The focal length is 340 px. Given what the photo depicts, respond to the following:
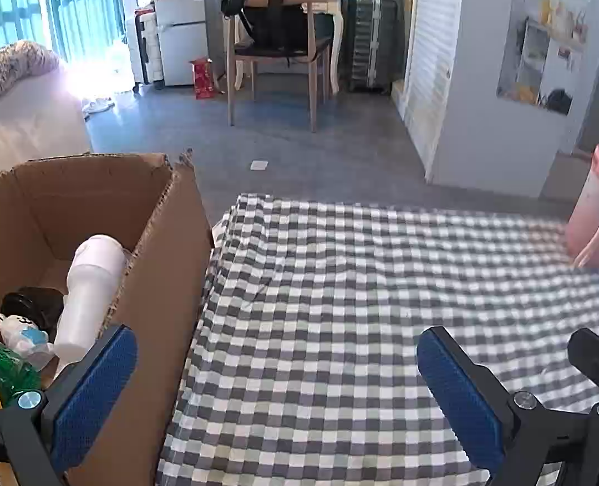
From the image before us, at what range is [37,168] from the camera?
28.2 centimetres

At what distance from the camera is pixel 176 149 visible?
1.60 metres

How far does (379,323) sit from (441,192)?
4.083 feet

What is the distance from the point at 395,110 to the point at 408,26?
0.58 meters

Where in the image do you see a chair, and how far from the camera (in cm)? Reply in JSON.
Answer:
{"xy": [271, 49], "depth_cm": 145.1}

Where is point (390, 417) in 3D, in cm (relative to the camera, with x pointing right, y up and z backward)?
(6.8, -12.8, -22.3)

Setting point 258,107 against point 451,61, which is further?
point 258,107

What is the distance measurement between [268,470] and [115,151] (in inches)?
72.37

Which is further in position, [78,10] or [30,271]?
[78,10]

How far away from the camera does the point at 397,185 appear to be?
4.580 ft

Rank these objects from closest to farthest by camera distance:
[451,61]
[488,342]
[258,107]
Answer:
1. [488,342]
2. [451,61]
3. [258,107]

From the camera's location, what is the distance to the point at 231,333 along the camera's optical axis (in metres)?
0.27

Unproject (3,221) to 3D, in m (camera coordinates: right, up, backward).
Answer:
(-0.330, 0.020, -0.276)

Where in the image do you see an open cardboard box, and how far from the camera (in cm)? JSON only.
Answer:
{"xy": [173, 240], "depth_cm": 24.0}

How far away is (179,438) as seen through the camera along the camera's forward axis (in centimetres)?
19.5

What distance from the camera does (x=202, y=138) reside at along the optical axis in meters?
1.69

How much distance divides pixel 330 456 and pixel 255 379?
8.2 cm

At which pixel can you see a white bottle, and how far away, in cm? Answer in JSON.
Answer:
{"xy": [90, 290], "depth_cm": 19.1}

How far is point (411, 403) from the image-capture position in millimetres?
230

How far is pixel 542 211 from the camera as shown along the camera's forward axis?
51.53 inches

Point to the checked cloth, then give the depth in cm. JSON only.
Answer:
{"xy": [345, 284], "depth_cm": 31.6}
